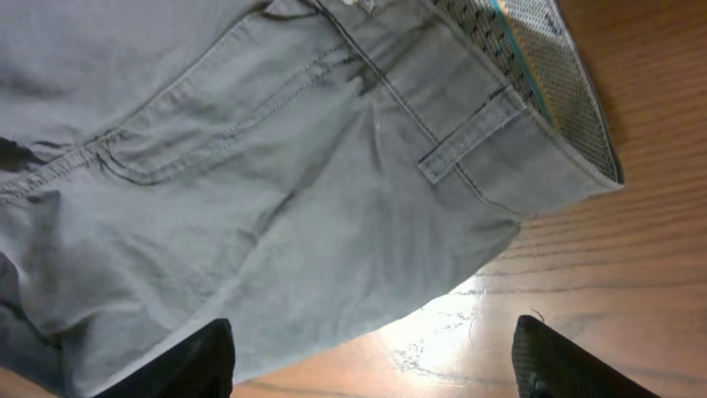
Figure out the distance from the fingertips to the grey cloth at (269, 134). No need to be exact. Reply in plain English.
Answer:
I estimate 146 mm.
